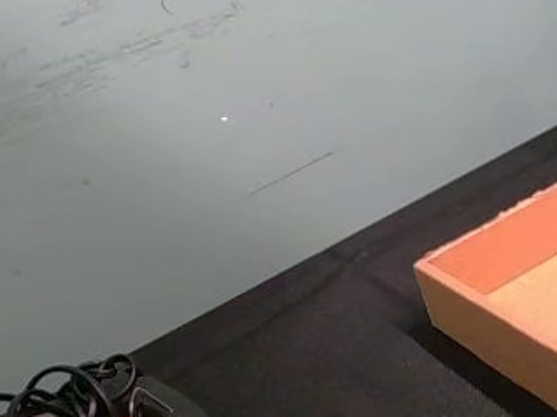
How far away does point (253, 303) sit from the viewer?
45.3 centimetres

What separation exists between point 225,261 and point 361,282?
351mm

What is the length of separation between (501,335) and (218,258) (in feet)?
1.579

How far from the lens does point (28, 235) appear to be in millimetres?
675

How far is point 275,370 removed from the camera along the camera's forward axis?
1.259ft

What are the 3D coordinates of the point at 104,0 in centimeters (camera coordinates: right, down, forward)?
(-16.5, -19.6, 64.4)

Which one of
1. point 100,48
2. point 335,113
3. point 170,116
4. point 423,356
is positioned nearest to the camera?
point 423,356

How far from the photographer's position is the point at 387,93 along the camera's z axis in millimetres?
786

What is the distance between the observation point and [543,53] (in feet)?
2.794

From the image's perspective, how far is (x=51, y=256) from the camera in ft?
2.266

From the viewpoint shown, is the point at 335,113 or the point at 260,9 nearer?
the point at 260,9

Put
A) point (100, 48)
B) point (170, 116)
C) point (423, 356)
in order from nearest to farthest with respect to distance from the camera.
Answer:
point (423, 356), point (100, 48), point (170, 116)

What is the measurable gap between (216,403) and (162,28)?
1.370 ft

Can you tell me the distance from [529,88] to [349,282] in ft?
1.729

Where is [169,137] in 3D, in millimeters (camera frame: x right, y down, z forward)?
(-113, -72, 703)

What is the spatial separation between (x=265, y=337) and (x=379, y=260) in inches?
3.61

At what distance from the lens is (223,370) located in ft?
1.308

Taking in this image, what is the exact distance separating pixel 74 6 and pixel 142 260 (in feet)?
0.872

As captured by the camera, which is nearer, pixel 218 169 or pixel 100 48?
pixel 100 48

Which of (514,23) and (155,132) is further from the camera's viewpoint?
(514,23)

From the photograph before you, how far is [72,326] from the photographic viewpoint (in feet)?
2.363

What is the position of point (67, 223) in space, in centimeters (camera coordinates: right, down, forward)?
(-21.5, 1.5, 68.7)

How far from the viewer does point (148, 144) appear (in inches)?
27.43
